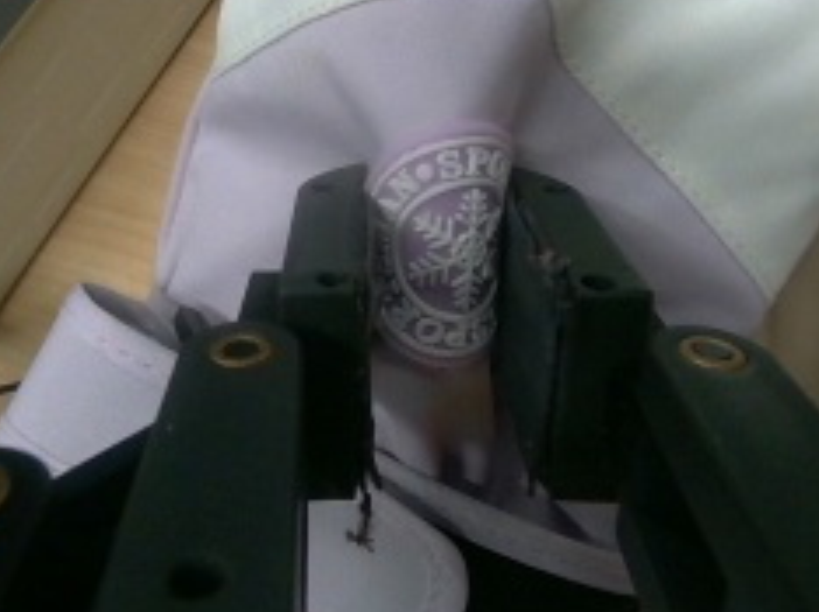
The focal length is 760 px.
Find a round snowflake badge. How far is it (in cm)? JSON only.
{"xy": [442, 190], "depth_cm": 9.1}
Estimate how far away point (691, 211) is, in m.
0.105
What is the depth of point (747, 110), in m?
0.101
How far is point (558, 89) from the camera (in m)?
0.099
